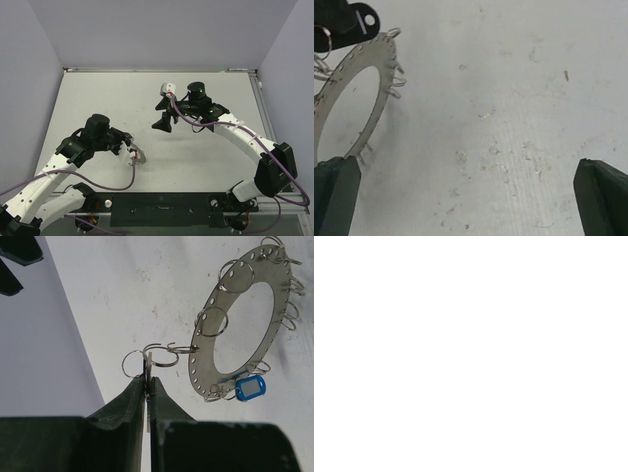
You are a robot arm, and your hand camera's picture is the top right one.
| the point at (480, 29) depth | 449mm |
| the point at (343, 223) depth | 139mm |
| the point at (434, 34) depth | 449mm |
| the point at (524, 61) depth | 430mm |
